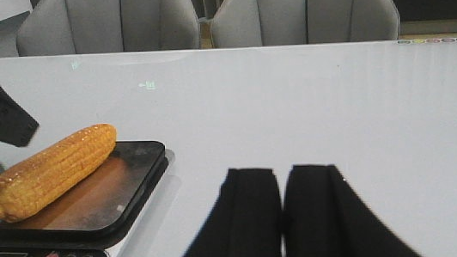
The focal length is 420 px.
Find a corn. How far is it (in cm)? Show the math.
Position in the image: (39, 179)
Opposite edges: (42, 150), (68, 189)
Apparent size = √((68 - 42)² + (189 - 150)²) = 47 px
Physical size ≈ 4.3 cm
Depth = focal length · physical size / apparent size = 420 · 4.3 / 47 = 38.4 cm
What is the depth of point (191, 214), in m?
0.409
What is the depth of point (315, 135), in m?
0.537
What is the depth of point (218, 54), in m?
0.873
